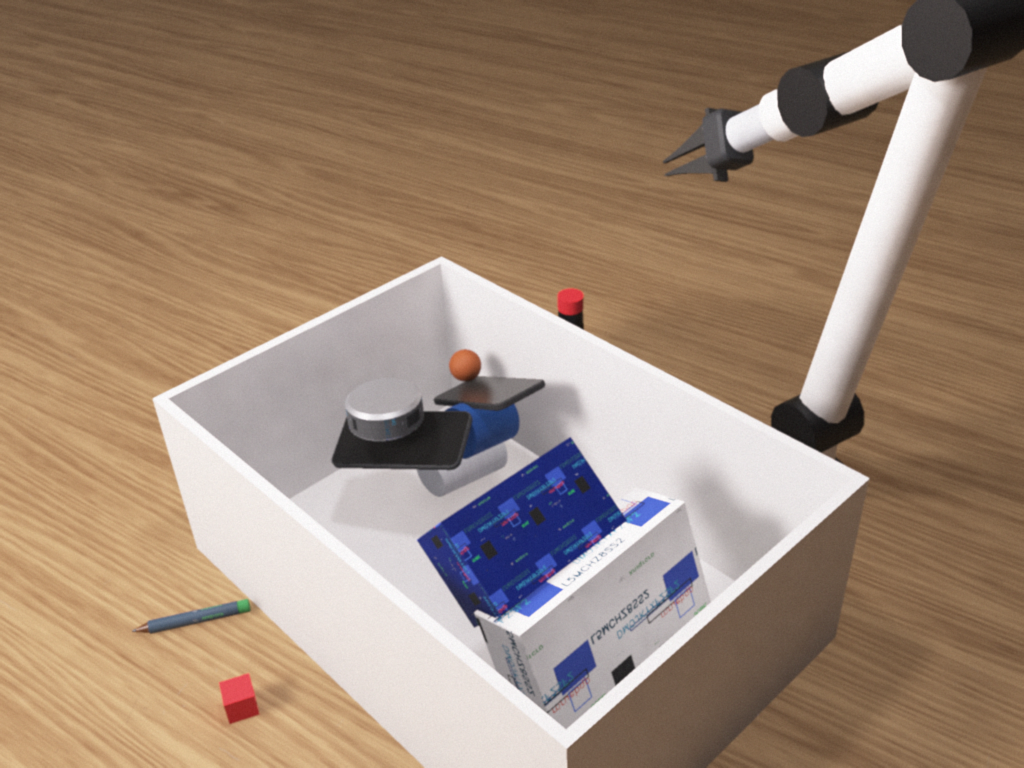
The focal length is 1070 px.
**Question:** please estimate depth for the point at (830, 493)
No need to be exact.
**Answer:** roughly 40 in

**Question:** Determine the distance from the ball at pixel (465, 365) to the box at pixel (522, 532). No need to be exact.
**Answer:** roughly 15 in

**Question:** From this vantage point, how far off is the marker at pixel (195, 617)? No need to be exact.
**Answer:** roughly 45 in

**Question:** What's the distance from my viewpoint to the point at (262, 210)? No need to be exact.
**Answer:** roughly 76 in

**Question:** Distance of the box at pixel (522, 532) from camera < 80 in? (yes/no)
**Answer:** yes

**Question:** Find the distance between the ball at pixel (465, 365) and the camera. No need to be exact.
**Answer:** roughly 51 in

**Question:** Which is closer: the point at (694, 13), the phone at pixel (490, 392)?
**Answer:** the phone at pixel (490, 392)

**Question:** Give me the depth of the point at (465, 416). No need to be exact.
**Answer:** roughly 47 in

